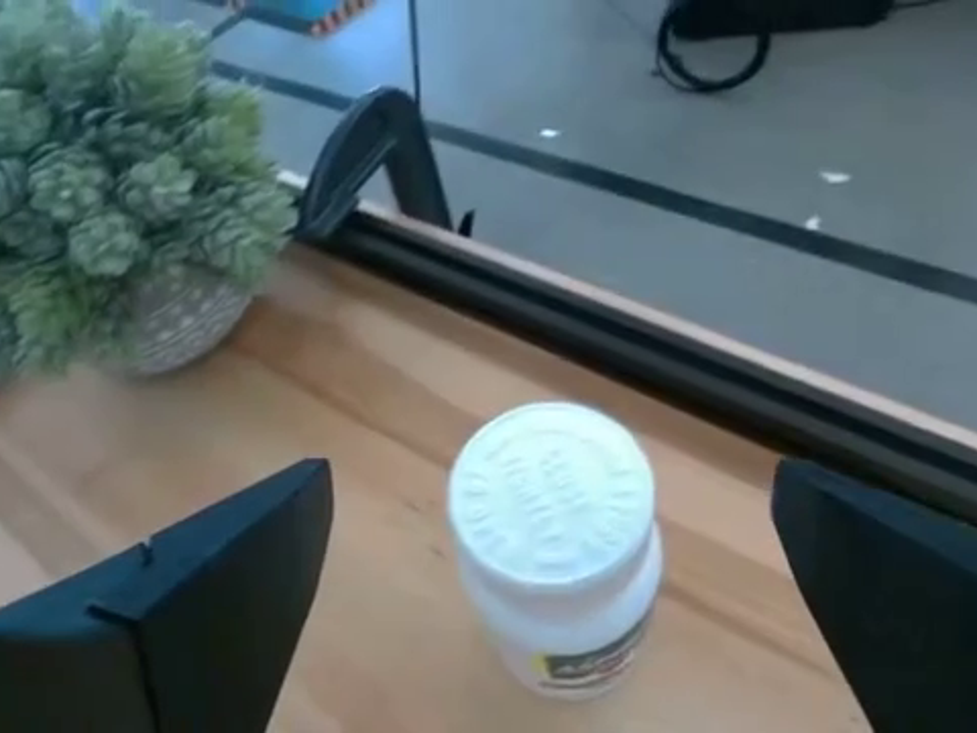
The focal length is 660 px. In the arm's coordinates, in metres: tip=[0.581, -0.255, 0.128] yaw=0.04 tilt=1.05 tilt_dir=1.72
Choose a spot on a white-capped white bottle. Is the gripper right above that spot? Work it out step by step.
White-capped white bottle: pixel (554, 538)
Going straight down, the gripper lands at: (578, 552)
Offset right in the image ≈ -0.004 m
Offset up in the image ≈ 0.003 m
Image right, in the arm's axes = (cos(yaw), sin(yaw)) = (cos(0.04), sin(0.04)) = (0.999, 0.040)
Image up, in the arm's axes = (-sin(yaw), cos(yaw)) = (-0.040, 0.999)
Move = offset right · image right + offset up · image up = -0.004 · (0.999, 0.040) + 0.003 · (-0.040, 0.999) = (-0.004, 0.003) m
Target = tip + move = (0.581, -0.255) + (-0.004, 0.003) = (0.577, -0.252) m
Length of the move = √((-0.004)² + 0.003²) = 0.005 m
Lined up (within 0.02 m)? 0.005 < 0.02, so yes
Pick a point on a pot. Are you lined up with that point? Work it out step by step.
Pot: pixel (184, 320)
Going straight down, the gripper lands at: (578, 552)
Offset right in the image ≈ -0.157 m
Offset up in the image ≈ 0.132 m
Image right, in the arm's axes = (cos(yaw), sin(yaw)) = (cos(0.04), sin(0.04)) = (0.999, 0.040)
Image up, in the arm's axes = (-sin(yaw), cos(yaw)) = (-0.040, 0.999)
Move = offset right · image right + offset up · image up = -0.157 · (0.999, 0.040) + 0.132 · (-0.040, 0.999) = (-0.162, 0.126) m
Target = tip + move = (0.581, -0.255) + (-0.162, 0.126) = (0.419, -0.129) m
Length of the move = √((-0.162)² + 0.126²) = 0.205 m
Lined up (within 0.02 m)? 0.205 ≥ 0.02, so no
